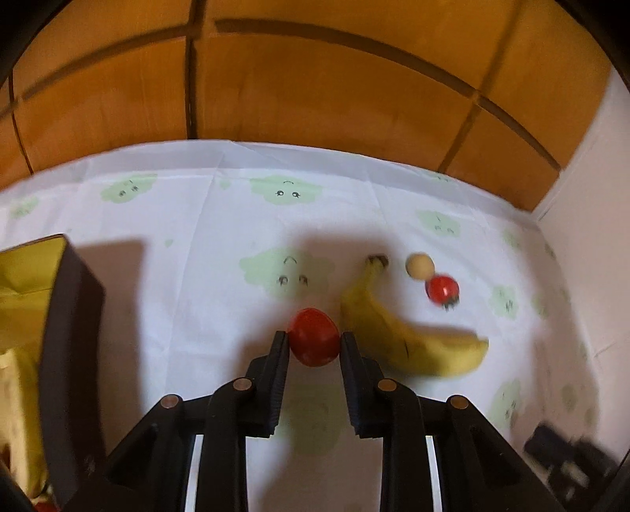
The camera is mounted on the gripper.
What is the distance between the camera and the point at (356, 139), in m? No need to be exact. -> The camera is 0.29 m from the point at (356, 139).
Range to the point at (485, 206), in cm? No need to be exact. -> That's 33 cm.
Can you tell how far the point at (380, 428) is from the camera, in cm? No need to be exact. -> Roughly 7 cm from the viewpoint.
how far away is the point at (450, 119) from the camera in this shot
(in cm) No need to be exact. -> Close to 26 cm.
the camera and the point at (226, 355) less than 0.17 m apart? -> Yes.
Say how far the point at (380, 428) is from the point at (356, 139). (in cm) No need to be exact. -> That's roughly 33 cm.
